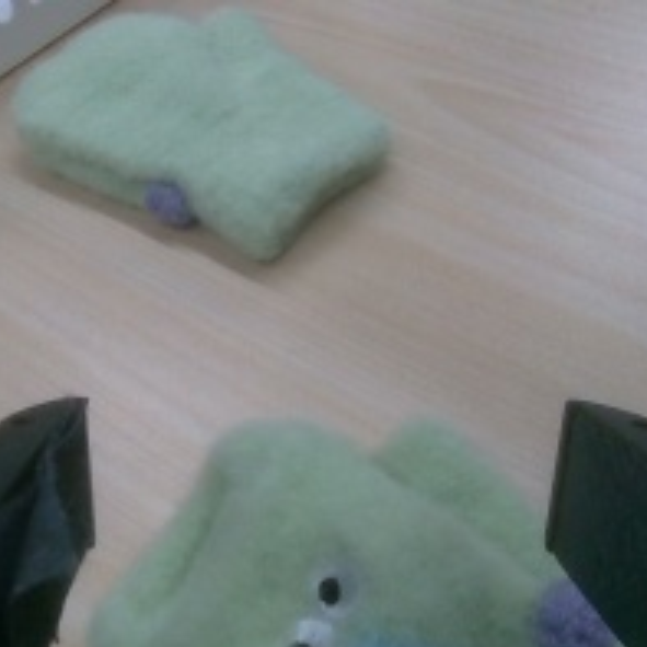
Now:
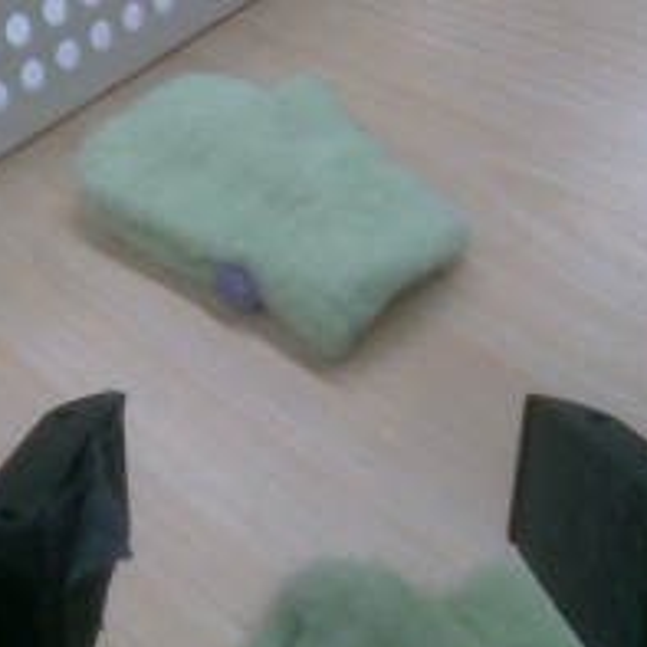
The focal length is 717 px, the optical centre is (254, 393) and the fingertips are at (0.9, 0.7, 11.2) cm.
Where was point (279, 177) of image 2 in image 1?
[203, 96]
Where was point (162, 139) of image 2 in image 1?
[92, 73]
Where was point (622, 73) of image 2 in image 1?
out of view
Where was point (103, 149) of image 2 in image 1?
[37, 89]
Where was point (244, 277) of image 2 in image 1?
[174, 191]
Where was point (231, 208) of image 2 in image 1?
[159, 128]
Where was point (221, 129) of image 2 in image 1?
[148, 59]
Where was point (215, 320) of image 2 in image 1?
[152, 239]
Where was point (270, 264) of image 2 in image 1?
[197, 175]
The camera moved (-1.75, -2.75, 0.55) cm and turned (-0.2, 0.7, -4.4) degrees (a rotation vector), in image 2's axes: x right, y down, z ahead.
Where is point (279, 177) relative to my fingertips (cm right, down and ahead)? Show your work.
Same point in image 1: (203, 96)
Lens distortion: small
Without the rotation = (203, 96) rotated by (0.2, -0.7, 4.4) degrees = (217, 89)
Disparity in y = 89 − 177 = -88 px
Pixels from centre = 89 − 393 = -304 px
Depth = (focal length × move down − pixels from centre × move ahead) ÷ disparity = (717 × (-2.75) − (-304) × 0.55) ÷ (-88) = (-1971.75 − (-167.2)) ÷ (-88) = -1804.55 ÷ (-88) = 20.5 cm
Right of the camera = (x − centre x) × depth ÷ focal length = (279 − 254) × 20.5 ÷ 717 = 0.7 cm
Down from the camera = (y − centre y) × depth ÷ focal length = (177 − 393) × 20.5 ÷ 717 = -6.2 cm
From the fingertips = (right, down, depth) − fingertips = (0.7, -6.2, 20.5) − (0.9, 0.7, 11.2) = (-0.2, -6.9, 9.3) cm
Between the fingers? no
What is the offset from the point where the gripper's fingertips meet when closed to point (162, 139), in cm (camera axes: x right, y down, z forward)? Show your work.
Same point in image 1: (92, 73)
Lens distortion: small
Without the rotation = (92, 73) rotated by (0.2, -0.7, 4.4) degrees = (108, 57)
Disparity in y = 57 − 139 = -82 px
Pixels from centre = 57 − 393 = -336 px
Depth = (focal length × move down − pixels from centre × move ahead) ÷ disparity = (717 × (-2.75) − (-336) × 0.55) ÷ (-82) = (-1971.75 − (-184.8)) ÷ (-82) = -1786.95 ÷ (-82) = 21.8 cm
Right of the camera = (x − centre x) × depth ÷ focal length = (162 − 254) × 21.8 ÷ 717 = -2.8 cm
Down from the camera = (y − centre y) × depth ÷ focal length = (139 − 393) × 21.8 ÷ 717 = -7.7 cm
From the fingertips = (right, down, depth) − fingertips = (-2.8, -7.7, 21.8) − (0.9, 0.7, 11.2) = (-3.7, -8.4, 10.6) cm
Between the fingers? no
